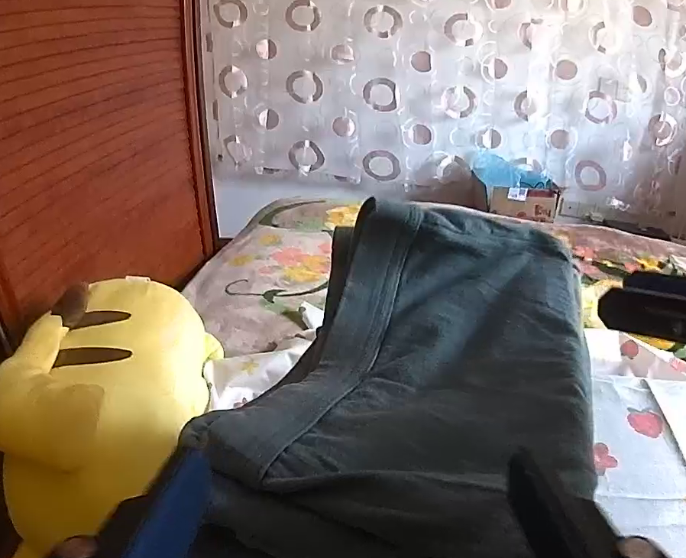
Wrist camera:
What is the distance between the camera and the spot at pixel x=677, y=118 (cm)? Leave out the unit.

161.8

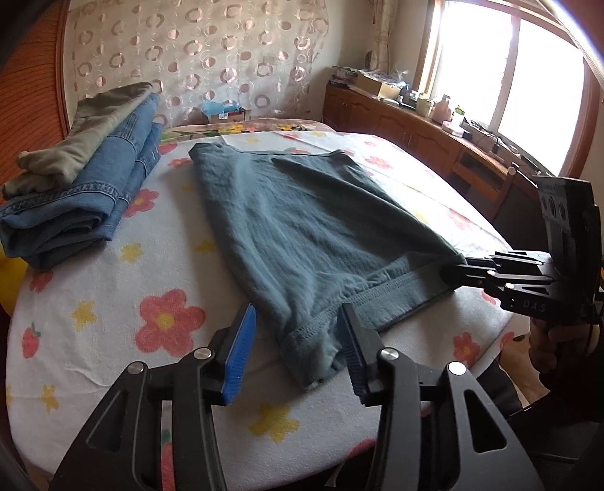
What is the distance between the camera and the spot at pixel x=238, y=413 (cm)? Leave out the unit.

10.8

